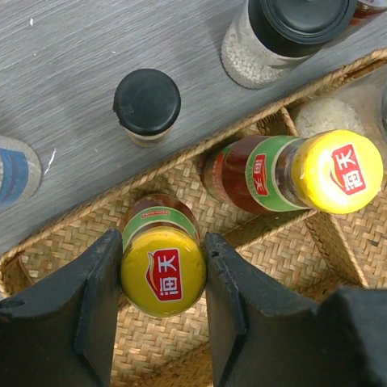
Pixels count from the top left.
**Width of the small black-capped bottle located at (146, 100) please. Round it.**
4 centimetres

**Nearer to camera: the dark sauce bottle located at (161, 243), or the small black-capped bottle located at (146, 100)?**
The dark sauce bottle

